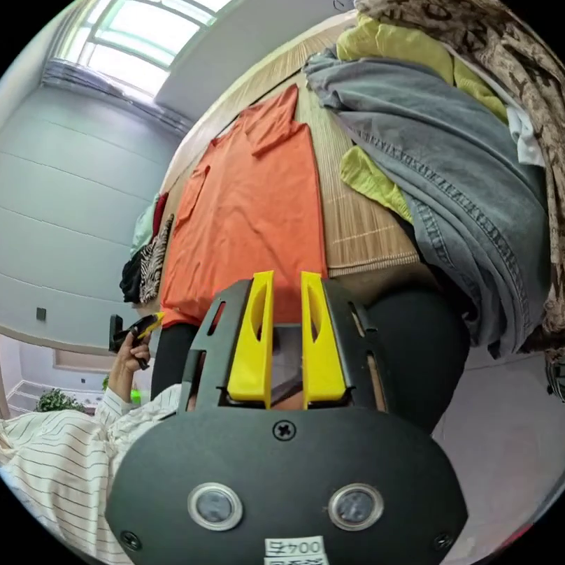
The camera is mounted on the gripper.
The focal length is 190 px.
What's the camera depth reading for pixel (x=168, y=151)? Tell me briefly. Somewhere near 1799 mm.
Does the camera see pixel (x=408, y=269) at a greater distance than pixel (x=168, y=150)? No
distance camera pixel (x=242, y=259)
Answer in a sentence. Pixel (x=242, y=259) sits about 352 mm away.
